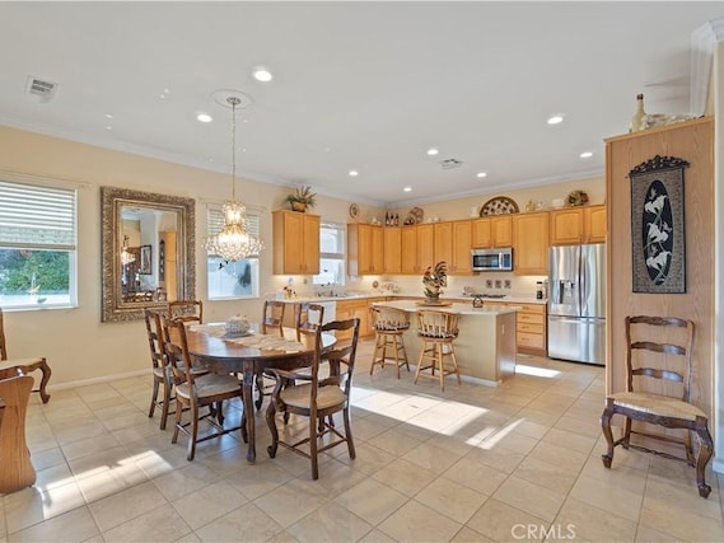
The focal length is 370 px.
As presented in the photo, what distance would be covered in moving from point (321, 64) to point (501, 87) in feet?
5.17

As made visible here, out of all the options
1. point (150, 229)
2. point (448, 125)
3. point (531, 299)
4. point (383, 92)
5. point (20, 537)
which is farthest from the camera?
point (531, 299)

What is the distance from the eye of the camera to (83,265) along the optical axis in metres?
4.26

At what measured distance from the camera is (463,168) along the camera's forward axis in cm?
578

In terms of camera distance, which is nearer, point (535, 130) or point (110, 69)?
point (110, 69)

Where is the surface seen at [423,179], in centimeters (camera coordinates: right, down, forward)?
(107, -161, 650)

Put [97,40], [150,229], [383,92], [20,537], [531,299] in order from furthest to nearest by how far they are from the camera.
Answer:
[531,299] > [150,229] > [383,92] > [97,40] > [20,537]

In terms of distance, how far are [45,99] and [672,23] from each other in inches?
198

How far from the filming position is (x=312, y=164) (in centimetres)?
550

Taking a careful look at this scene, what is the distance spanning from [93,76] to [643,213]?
4526mm

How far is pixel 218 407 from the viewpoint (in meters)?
3.22

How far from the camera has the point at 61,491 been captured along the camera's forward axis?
2.25m

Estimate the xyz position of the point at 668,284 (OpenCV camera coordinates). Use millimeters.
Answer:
(2282, 96, 2779)

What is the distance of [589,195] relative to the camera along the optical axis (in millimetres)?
6017

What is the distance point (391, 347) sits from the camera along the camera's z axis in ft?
18.2

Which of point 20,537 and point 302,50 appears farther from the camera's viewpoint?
point 302,50

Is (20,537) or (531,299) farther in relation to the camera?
(531,299)

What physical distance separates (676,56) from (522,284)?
172 inches

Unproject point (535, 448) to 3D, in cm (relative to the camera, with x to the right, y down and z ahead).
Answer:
(132, 135, 283)

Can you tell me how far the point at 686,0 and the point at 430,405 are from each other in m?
3.57

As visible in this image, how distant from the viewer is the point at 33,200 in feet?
13.0

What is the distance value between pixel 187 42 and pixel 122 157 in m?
2.65

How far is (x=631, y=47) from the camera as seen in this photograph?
8.77 ft
